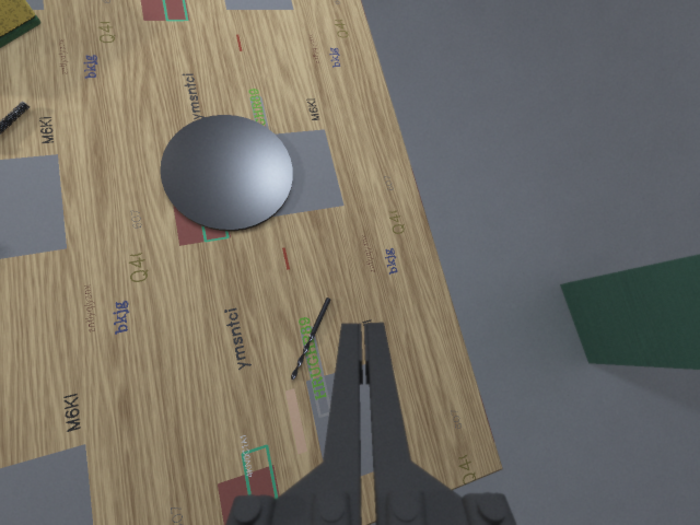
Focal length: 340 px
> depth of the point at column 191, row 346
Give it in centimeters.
24.0 centimeters
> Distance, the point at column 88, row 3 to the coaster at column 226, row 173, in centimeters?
18.9 centimeters
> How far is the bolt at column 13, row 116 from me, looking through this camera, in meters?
0.245 meters
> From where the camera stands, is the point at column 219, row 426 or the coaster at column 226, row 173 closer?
The point at column 219, row 426
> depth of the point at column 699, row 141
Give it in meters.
1.761 meters
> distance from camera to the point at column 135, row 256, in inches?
9.7 inches
